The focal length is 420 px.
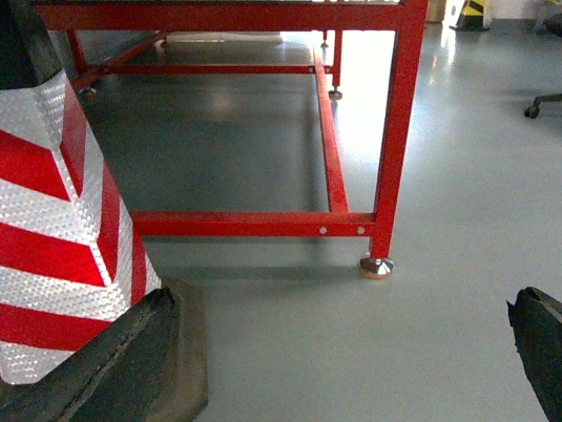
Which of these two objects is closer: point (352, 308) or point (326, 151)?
point (352, 308)

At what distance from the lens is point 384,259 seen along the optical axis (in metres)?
0.94

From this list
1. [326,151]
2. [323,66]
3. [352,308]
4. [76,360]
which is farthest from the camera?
[323,66]

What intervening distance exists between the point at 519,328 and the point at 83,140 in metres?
0.59

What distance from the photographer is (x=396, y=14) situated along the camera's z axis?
641mm

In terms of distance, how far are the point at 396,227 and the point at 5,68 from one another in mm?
911

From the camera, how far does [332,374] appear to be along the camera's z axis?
29.05 inches

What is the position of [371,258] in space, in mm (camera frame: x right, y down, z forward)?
(204, 108, 940)

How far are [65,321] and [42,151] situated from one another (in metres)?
0.24

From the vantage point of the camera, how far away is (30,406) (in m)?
0.06

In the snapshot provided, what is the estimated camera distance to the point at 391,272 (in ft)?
3.15

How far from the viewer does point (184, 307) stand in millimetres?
844

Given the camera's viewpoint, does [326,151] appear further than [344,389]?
Yes

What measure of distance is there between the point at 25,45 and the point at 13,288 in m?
0.31

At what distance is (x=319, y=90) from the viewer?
167.3 cm

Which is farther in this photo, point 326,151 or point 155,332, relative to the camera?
point 326,151

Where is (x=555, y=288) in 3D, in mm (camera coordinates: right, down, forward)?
(606, 172, 900)

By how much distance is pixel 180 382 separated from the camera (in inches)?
27.62

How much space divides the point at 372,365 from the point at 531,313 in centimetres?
71.6

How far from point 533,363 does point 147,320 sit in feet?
0.27

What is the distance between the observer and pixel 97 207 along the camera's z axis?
58.1cm

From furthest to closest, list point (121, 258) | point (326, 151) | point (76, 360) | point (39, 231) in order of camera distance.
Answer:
point (326, 151)
point (121, 258)
point (39, 231)
point (76, 360)

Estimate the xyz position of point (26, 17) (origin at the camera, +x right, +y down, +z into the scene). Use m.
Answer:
(-0.285, -0.218, 0.481)
